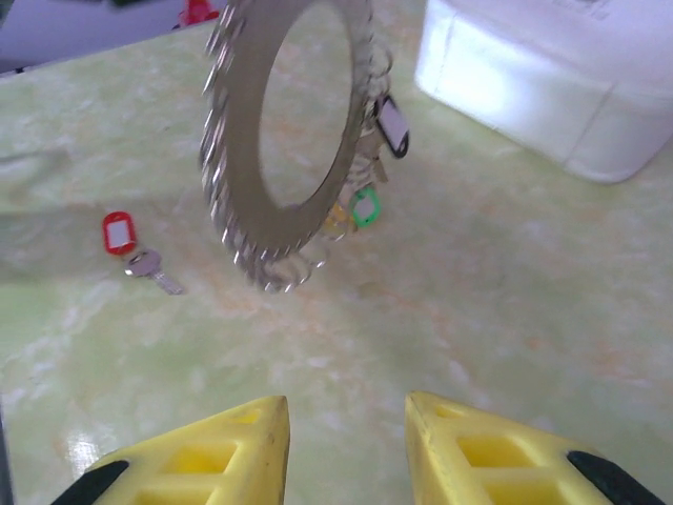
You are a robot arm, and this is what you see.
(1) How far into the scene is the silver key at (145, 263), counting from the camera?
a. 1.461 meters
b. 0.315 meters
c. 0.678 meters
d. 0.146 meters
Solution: b. 0.315 meters
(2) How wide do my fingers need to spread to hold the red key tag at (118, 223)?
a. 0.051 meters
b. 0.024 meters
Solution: b. 0.024 meters
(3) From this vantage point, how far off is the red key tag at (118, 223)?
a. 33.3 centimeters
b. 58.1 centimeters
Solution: a. 33.3 centimeters
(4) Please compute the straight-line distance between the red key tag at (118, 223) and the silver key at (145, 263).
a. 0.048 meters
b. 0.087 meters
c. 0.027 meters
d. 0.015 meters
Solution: a. 0.048 meters
